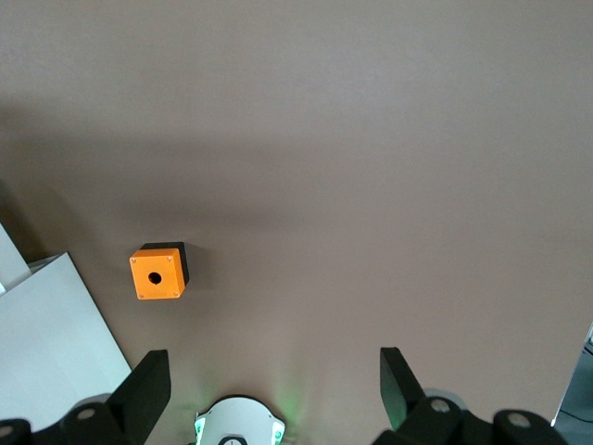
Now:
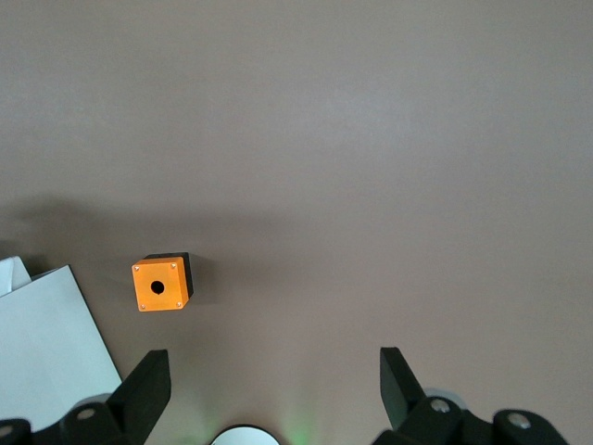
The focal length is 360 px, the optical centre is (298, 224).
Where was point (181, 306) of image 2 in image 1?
[178, 295]
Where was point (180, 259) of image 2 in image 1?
[175, 250]
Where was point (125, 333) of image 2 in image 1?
[125, 314]
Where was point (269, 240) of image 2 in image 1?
[262, 231]
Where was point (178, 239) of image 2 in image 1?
[173, 229]
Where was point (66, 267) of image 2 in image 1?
[65, 255]
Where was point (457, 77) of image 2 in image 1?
[456, 73]
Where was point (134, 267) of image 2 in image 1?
[132, 259]
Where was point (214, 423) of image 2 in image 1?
[211, 392]
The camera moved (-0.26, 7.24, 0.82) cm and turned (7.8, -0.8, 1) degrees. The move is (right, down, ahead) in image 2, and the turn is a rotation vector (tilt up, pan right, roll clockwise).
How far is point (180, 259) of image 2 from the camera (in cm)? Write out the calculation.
Same point in image 1: (175, 250)
Lens distortion: small
Corrected for the turn = (175, 250) rotated by (-7.8, 0.8, -1) degrees = (179, 302)
Parallax in y = 302 - 259 = 43 px
Pixels from centre = 302 - 224 = 78 px
Depth = (focal length × move down - pixels from centre × move ahead) / parallax = (360 × 7.24 - 78 × 0.82) / 43 = (2606.4 - 63.96) / 43 = 2542.44 / 43 = 59.1 cm
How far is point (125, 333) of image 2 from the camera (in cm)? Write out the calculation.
Same point in image 1: (125, 314)
Lens distortion: small
Corrected for the turn = (125, 314) rotated by (-7.8, 0.8, -1) degrees = (126, 371)
Parallax in y = 371 - 333 = 38 px
Pixels from centre = 371 - 224 = 147 px
Depth = (focal length × move down - pixels from centre × move ahead) / parallax = (360 × 7.24 - 147 × 0.82) / 38 = (2606.4 - 120.54) / 38 = 2485.86 / 38 = 65.4 cm
